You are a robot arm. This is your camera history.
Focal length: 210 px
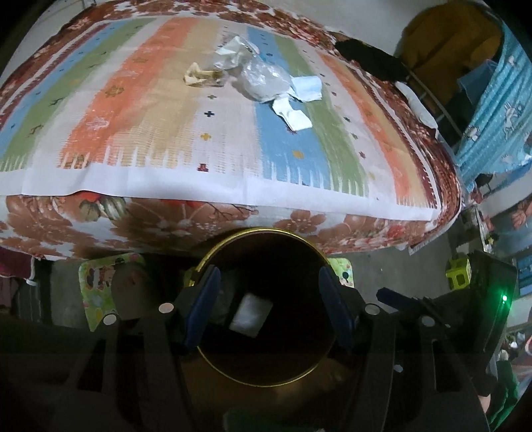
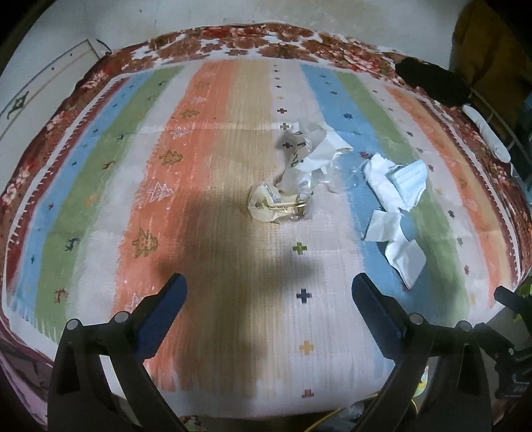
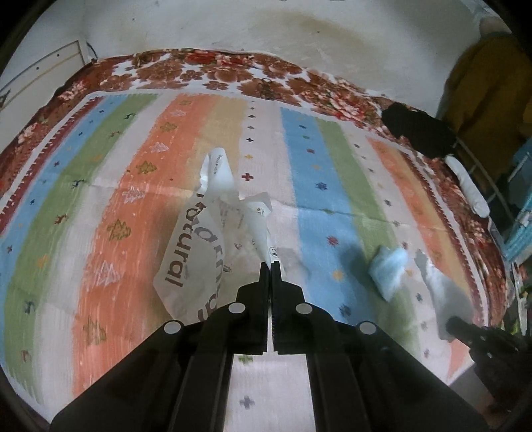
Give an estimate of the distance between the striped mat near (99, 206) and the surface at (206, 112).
34.9 cm

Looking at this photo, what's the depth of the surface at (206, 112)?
45.8 cm

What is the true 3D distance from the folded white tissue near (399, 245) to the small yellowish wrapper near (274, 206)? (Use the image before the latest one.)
17.7 cm

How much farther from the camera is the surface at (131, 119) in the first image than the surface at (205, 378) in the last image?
18.2 cm

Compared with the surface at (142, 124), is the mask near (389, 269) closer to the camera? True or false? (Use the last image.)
true

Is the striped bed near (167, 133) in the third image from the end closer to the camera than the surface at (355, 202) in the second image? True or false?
true

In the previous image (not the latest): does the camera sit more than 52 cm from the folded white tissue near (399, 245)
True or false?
false

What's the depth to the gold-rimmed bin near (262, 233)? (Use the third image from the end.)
30.7 cm

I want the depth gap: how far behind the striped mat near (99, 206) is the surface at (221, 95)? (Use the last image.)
28.9 cm

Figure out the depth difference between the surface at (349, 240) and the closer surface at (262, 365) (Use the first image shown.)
22.1 cm

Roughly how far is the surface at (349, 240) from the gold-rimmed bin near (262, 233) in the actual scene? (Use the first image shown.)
28.4 cm

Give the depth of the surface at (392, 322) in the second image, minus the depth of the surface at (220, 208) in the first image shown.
-19.8 cm

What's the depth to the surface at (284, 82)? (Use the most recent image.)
67.6 cm

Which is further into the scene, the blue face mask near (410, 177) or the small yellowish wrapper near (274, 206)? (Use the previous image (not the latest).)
the blue face mask

